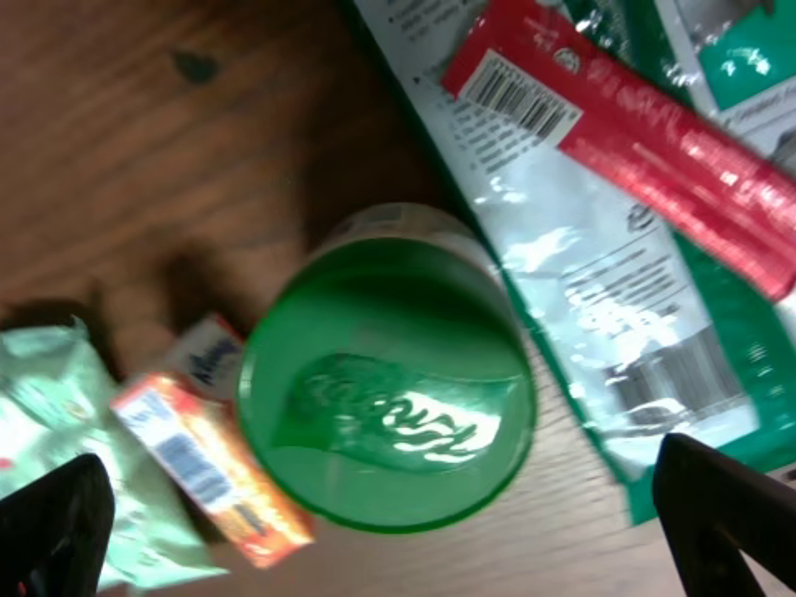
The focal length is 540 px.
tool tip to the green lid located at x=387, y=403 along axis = 2.0 cm.
